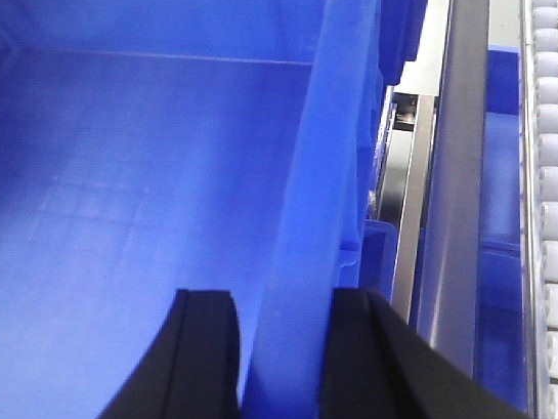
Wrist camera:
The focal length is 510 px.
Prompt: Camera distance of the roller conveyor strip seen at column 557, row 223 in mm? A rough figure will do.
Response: 393

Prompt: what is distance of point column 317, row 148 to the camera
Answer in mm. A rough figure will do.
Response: 118

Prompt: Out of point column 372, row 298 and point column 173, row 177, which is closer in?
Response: point column 372, row 298

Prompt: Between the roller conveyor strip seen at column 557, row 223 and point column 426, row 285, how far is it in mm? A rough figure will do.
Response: 133

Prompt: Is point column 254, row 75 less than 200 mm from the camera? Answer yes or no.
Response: No.

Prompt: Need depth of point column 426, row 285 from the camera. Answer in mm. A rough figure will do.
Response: 339

